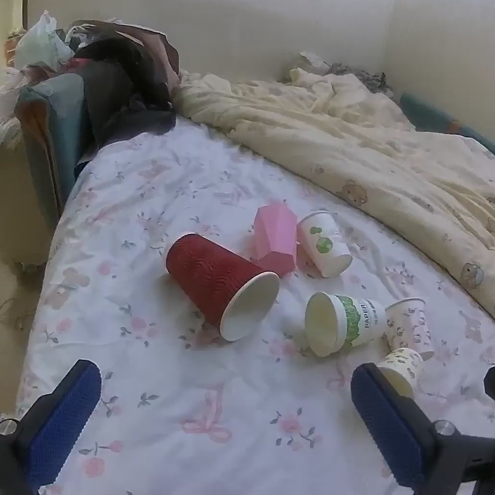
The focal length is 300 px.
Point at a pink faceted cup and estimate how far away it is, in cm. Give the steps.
Position in the image: (274, 238)
Endpoints: (254, 238), (296, 239)
Size in pixels = sqrt((296 - 254)^2 + (239 - 238)^2) = 42 px
Actual size: about 5.9 cm
Depth = focal length * actual size / size in pixels = 300 * 5.9 / 42 = 42.1 cm
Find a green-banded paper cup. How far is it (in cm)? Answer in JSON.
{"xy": [344, 324], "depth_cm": 29.0}
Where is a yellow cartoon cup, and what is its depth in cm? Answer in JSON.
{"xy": [399, 368], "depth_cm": 24.6}
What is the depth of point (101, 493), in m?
0.182
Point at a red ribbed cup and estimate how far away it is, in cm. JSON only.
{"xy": [219, 284], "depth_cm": 29.5}
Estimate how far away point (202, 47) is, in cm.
117.2
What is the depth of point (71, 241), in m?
0.390
